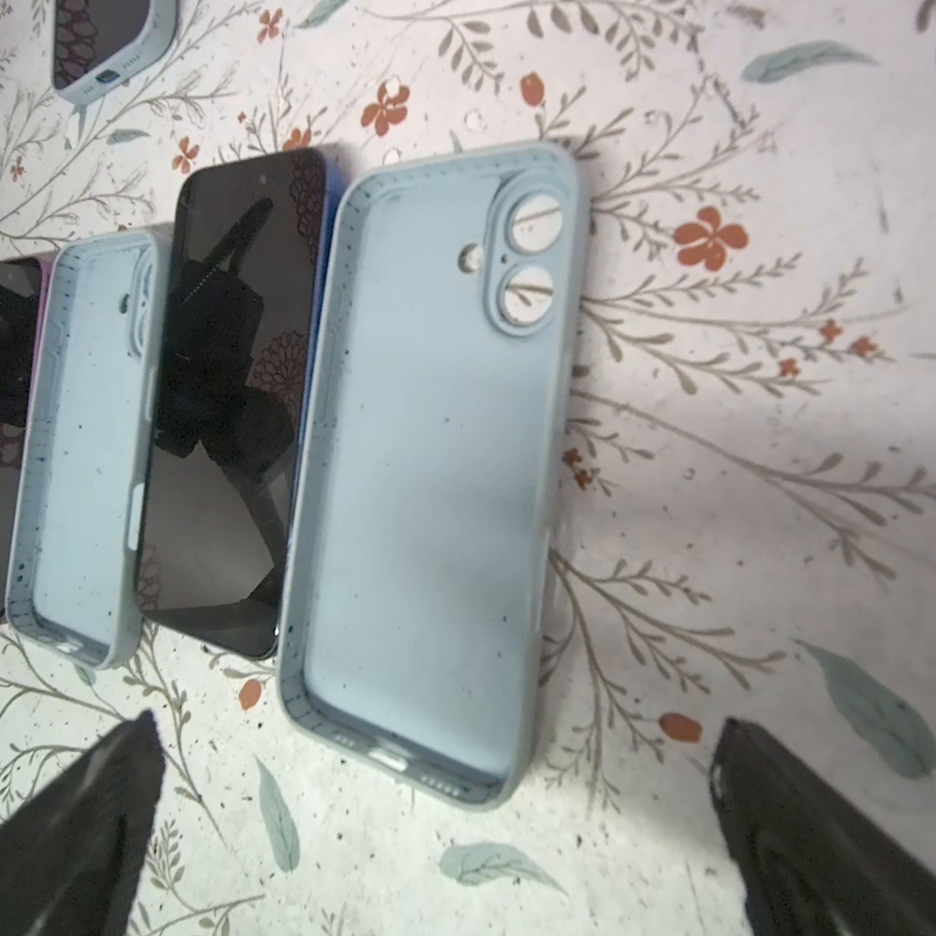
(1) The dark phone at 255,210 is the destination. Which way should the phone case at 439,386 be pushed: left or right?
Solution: Left
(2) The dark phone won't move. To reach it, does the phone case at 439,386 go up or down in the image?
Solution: Up
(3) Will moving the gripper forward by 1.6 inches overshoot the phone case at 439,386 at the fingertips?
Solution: No
